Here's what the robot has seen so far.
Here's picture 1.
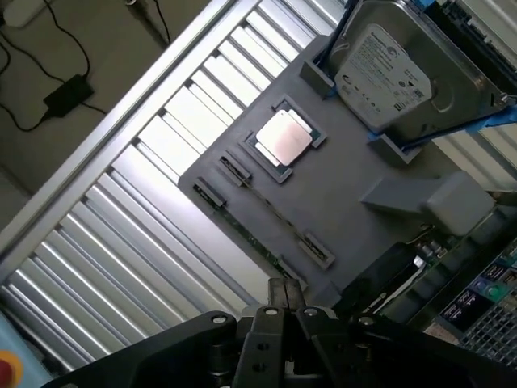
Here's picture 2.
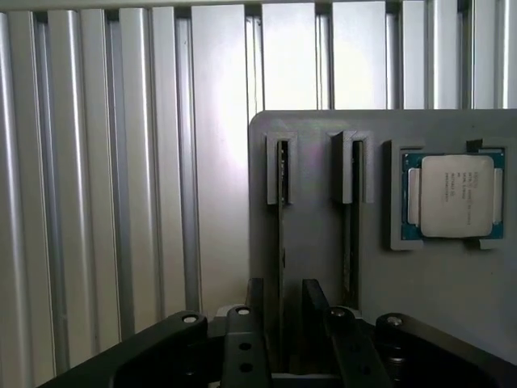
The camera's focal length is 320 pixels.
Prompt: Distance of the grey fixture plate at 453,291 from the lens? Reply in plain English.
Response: Somewhere near 0.177 metres.

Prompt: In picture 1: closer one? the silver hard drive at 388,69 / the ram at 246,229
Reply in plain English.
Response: I'd say the silver hard drive.

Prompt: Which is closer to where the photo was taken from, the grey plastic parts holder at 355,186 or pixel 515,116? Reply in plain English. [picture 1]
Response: I'd say pixel 515,116.

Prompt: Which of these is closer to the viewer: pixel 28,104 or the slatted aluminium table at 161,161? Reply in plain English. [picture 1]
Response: The slatted aluminium table at 161,161 is the nearer one.

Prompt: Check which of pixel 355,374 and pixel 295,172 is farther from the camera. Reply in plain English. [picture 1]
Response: Looks like pixel 295,172.

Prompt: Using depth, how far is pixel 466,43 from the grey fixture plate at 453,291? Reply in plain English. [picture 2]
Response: Close to 0.142 metres.

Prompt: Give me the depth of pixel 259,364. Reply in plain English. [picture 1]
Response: Roughly 0.077 metres.

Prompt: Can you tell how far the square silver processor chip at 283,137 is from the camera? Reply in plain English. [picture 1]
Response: Approximately 0.296 metres.

